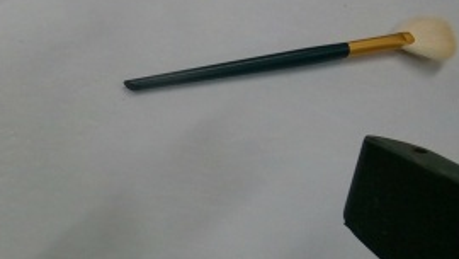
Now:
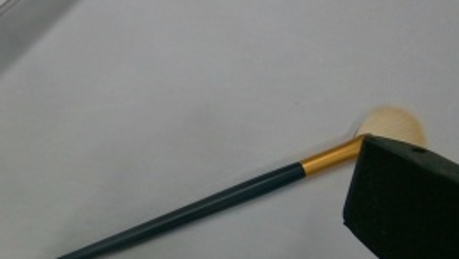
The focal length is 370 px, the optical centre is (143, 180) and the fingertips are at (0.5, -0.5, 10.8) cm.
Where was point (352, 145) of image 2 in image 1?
[392, 37]
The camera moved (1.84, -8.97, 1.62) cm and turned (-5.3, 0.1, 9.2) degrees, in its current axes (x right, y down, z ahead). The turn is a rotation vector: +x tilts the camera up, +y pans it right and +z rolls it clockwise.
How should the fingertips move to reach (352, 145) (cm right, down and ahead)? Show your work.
Same point in image 1: (392, 37)
Lens distortion: small
Without the rotation = (392, 37) rotated by (5.3, -0.1, -9.2) degrees = (373, -44)
Disparity in y = -44 − 145 = -189 px
Pixels from centre = -44 − 180 = -224 px
Depth = (focal length × move down − pixels from centre × move ahead) / disparity = (370 × (-8.97) − (-224) × 1.62) / (-189) = (-3318.9 − (-362.88)) / (-189) = -2956.02 / (-189) = 15.6 cm
Right of the camera = (x − centre x) × depth / focal length = (352 − 143) × 15.6 / 370 = 8.8 cm
Down from the camera = (y − centre y) × depth / focal length = (145 − 180) × 15.6 / 370 = -1.5 cm
From the fingertips = (right, down, depth) − fingertips = (8.8, -1.5, 15.6) − (0.5, -0.5, 10.8) = (8.3, -1.0, 4.8) cm
Would closing now pinch that exact spot? no
